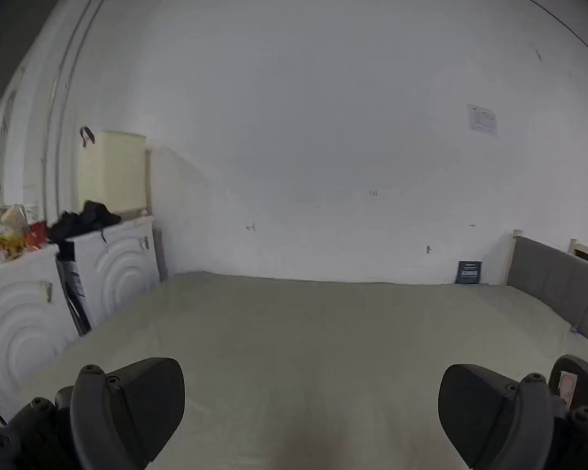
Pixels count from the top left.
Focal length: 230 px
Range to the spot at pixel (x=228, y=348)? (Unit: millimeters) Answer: Roughly 618 millimeters.
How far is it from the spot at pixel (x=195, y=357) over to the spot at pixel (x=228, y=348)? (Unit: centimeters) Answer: Around 10.5 centimeters.
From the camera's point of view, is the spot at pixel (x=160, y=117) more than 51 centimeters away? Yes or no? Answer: Yes.
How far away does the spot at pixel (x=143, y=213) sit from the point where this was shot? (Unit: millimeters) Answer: The camera is 1222 millimeters from the spot at pixel (x=143, y=213).
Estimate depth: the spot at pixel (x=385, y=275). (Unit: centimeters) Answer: Around 117.5 centimeters.
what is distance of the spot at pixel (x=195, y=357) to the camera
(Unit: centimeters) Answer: Depth: 56.6 centimeters.
